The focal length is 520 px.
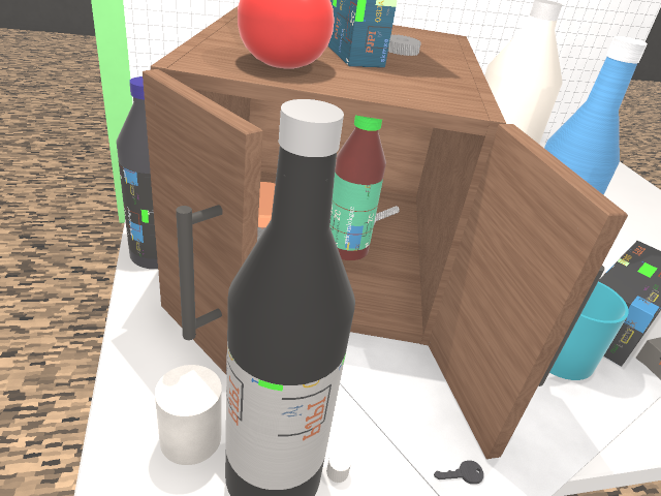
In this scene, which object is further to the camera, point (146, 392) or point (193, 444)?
point (146, 392)

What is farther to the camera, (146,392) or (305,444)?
(146,392)

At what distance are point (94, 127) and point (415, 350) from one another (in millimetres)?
2181

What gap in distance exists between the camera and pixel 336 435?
1.488ft

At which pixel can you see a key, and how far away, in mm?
[464, 472], 434 mm

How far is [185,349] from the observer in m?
0.512

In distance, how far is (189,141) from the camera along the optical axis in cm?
39.3

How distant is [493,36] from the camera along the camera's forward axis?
94.4 cm

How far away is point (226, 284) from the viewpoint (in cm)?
42.6

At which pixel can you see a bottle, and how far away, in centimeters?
[289, 320], 27.9 centimeters

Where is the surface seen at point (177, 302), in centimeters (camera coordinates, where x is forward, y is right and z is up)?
(51.5, -15.1, -5.4)

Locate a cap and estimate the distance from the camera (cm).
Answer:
(339,466), 41.2 cm

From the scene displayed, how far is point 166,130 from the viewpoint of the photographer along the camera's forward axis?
1.357 feet

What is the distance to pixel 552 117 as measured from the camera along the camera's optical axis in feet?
3.514

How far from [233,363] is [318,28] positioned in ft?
0.898

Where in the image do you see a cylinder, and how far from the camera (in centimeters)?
[189, 413], 38.2 centimeters

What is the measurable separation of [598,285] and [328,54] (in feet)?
1.205

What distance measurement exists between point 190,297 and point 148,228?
0.196 metres

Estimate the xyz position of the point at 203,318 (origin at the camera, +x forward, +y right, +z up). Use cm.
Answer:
(44.0, -10.7, -6.0)

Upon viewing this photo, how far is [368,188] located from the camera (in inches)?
23.11

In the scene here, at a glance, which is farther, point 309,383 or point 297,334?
point 309,383
